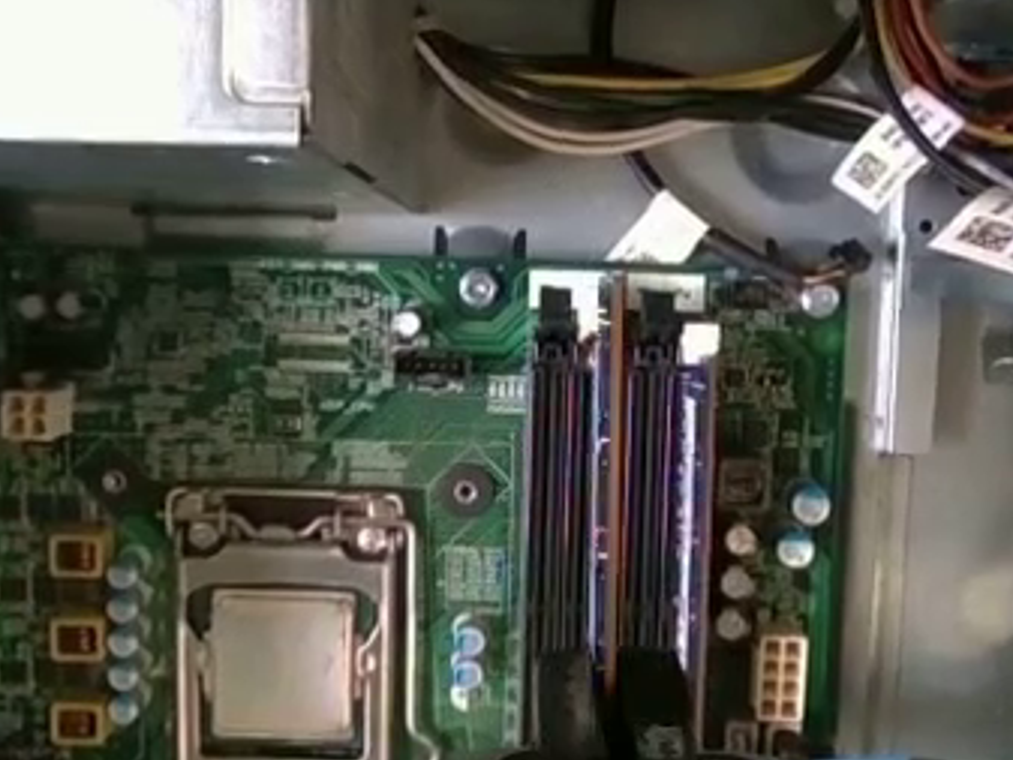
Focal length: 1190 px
- the square silver processor @ (278,641) real width: 30 mm
- distance the square silver processor @ (278,641) to the processor socket @ (296,581): 14 mm
